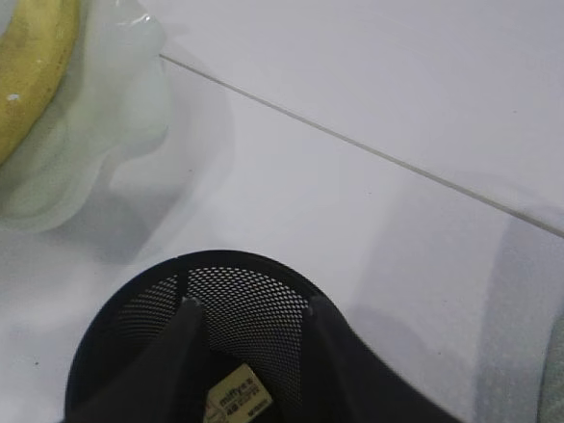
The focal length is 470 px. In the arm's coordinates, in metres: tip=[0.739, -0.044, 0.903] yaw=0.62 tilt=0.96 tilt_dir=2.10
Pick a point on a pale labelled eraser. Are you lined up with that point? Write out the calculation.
Pale labelled eraser: pixel (234, 405)
Spot straight below the gripper: (216, 390)
Offset right in the picture: about 0.008 m
Offset up in the picture: about -0.006 m
Picture right, in the arm's axes = (cos(yaw), sin(yaw)) = (cos(0.62), sin(0.62)) = (0.814, 0.581)
Picture up, in the arm's axes = (-sin(yaw), cos(yaw)) = (-0.581, 0.814)
Move = offset right * picture right + offset up * picture up = 0.008 * (0.814, 0.581) + (-0.006) * (-0.581, 0.814) = (0.010, 0.000) m
Target = tip + move = (0.739, -0.044) + (0.010, 0.000) = (0.749, -0.044) m
Distance to move = sqrt(0.010^2 + 0.000^2) = 0.010 m
Lined up (within 0.02 m)? 0.010 < 0.02, so yes
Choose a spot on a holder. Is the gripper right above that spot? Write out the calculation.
Holder: pixel (237, 258)
Spot straight below the gripper: (216, 390)
Offset right in the picture: about -0.001 m
Offset up in the picture: about 0.026 m
Picture right, in the arm's axes = (cos(yaw), sin(yaw)) = (cos(0.62), sin(0.62)) = (0.814, 0.581)
Picture up, in the arm's axes = (-sin(yaw), cos(yaw)) = (-0.581, 0.814)
Move = offset right * picture right + offset up * picture up = -0.001 * (0.814, 0.581) + 0.026 * (-0.581, 0.814) = (-0.016, 0.021) m
Target = tip + move = (0.739, -0.044) + (-0.016, 0.021) = (0.723, -0.023) m
Distance to move = sqrt((-0.016)^2 + 0.021^2) = 0.026 m
Lined up (within 0.02 m)? 0.026 >= 0.02, so no
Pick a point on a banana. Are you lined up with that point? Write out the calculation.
Banana: pixel (6, 106)
Spot straight below the gripper: (216, 390)
Offset right in the picture: about -0.120 m
Offset up in the picture: about 0.146 m
Picture right, in the arm's axes = (cos(yaw), sin(yaw)) = (cos(0.62), sin(0.62)) = (0.814, 0.581)
Picture up, in the arm's axes = (-sin(yaw), cos(yaw)) = (-0.581, 0.814)
Move = offset right * picture right + offset up * picture up = -0.120 * (0.814, 0.581) + 0.146 * (-0.581, 0.814) = (-0.183, 0.049) m
Target = tip + move = (0.739, -0.044) + (-0.183, 0.049) = (0.556, 0.005) m
Distance to move = sqrt((-0.183)^2 + 0.049^2) = 0.189 m
Lined up (within 0.02 m)? 0.189 >= 0.02, so no
